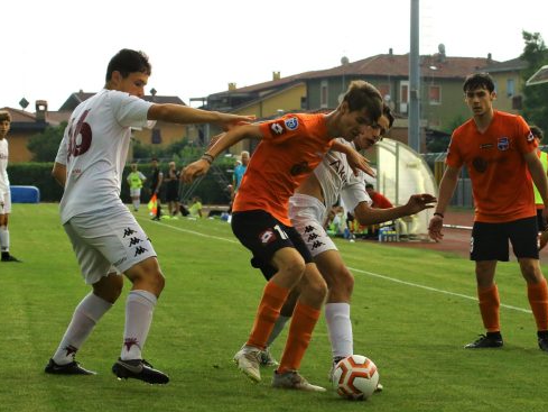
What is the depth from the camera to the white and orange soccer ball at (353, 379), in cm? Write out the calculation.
Edge pixels: (332, 376), (379, 376)
True size across the line of sight ≈ 28.2 cm
Size in pixels = 379 - 332 = 47 px
Focal length ≈ 1320 px
Distance from the camera = focal length * true size / size in pixels = 1320 * 28.2 / 47 = 792.0 cm
